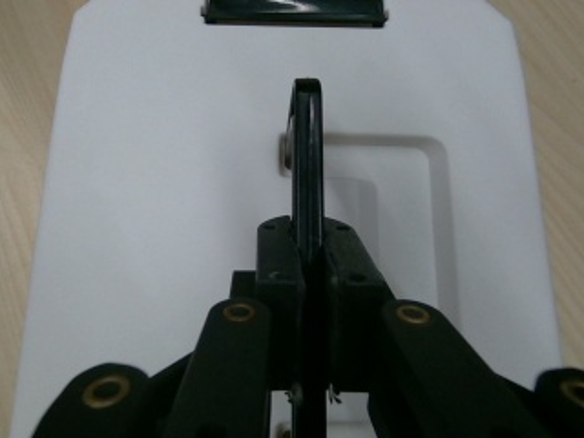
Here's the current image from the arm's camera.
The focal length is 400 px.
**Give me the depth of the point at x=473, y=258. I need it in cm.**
12.5 centimeters

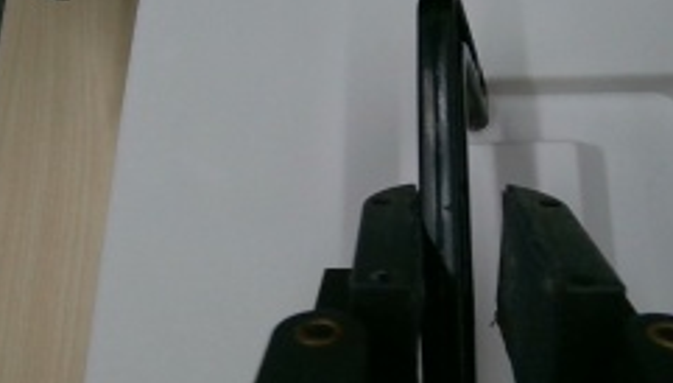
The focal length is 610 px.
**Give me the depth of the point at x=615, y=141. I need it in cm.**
14.1 centimeters

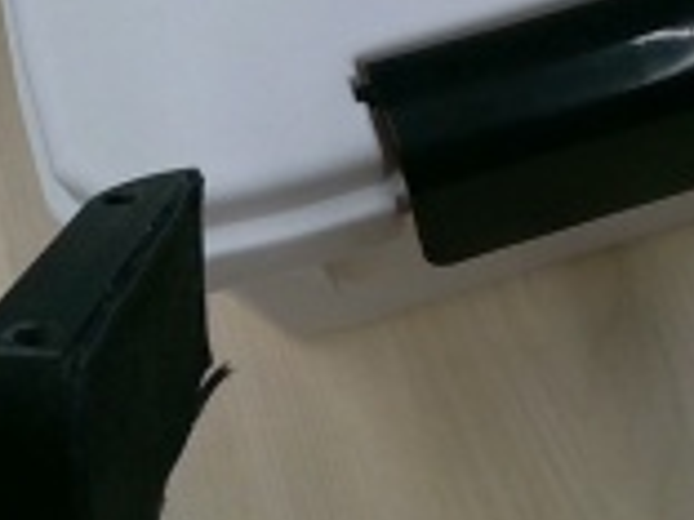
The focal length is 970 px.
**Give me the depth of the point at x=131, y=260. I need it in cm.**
8.4 centimeters

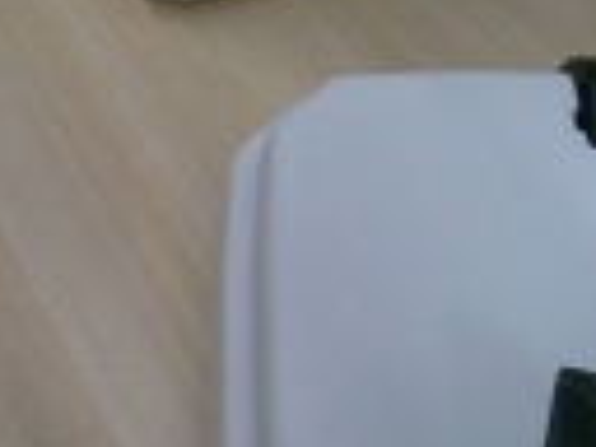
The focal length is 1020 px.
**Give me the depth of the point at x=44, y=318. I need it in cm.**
17.8 centimeters

